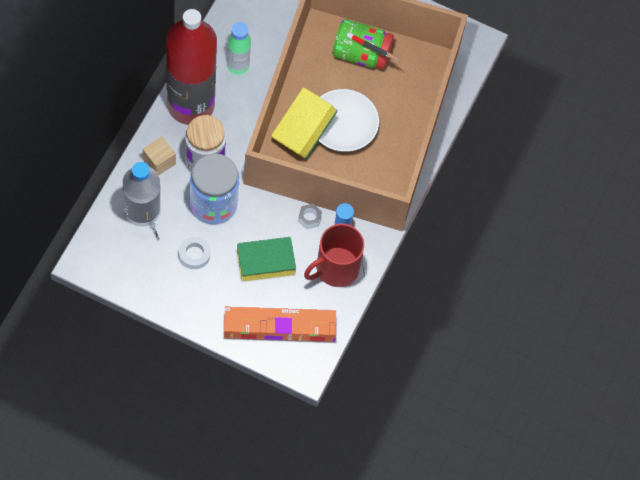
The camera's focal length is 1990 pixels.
What distance separates the block at [159, 155] from the camera?
3.56 metres
What distance separates the sponge at [266, 259] from the camera?
3.50 metres
What distance separates point [226, 373] from the camera?
4.10 metres
